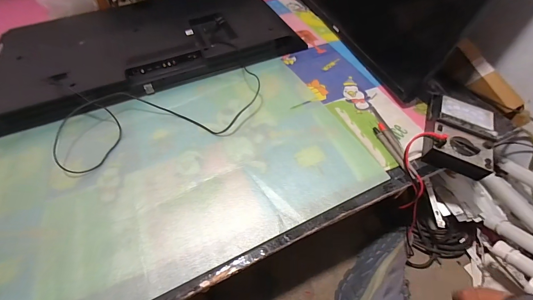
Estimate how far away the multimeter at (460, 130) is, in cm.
56.4
